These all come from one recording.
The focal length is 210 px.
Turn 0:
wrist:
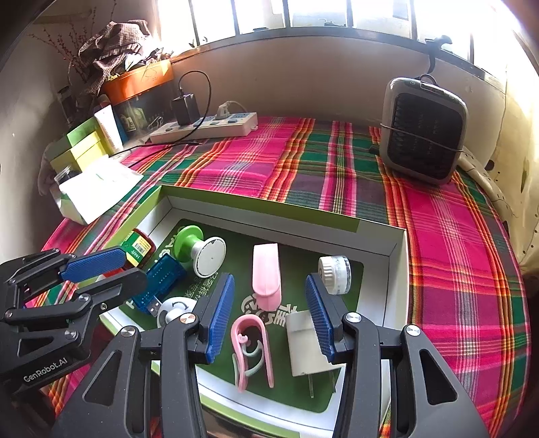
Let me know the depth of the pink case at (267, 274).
13.2 cm.
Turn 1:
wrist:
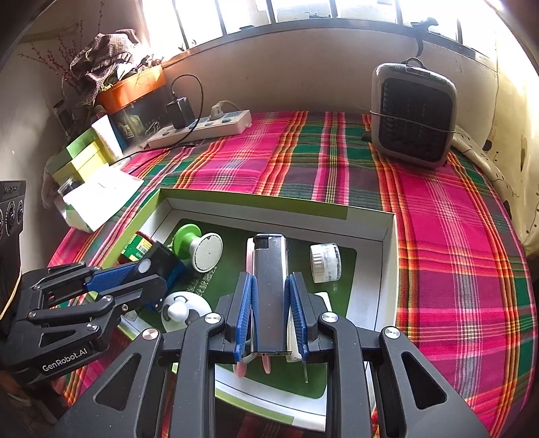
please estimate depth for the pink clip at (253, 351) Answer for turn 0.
11.4 cm.
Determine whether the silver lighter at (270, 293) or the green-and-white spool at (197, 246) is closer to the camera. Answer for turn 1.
The silver lighter.
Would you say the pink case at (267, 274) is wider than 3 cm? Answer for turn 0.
No.
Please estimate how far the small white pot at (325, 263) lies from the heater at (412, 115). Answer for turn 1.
21.4 cm.
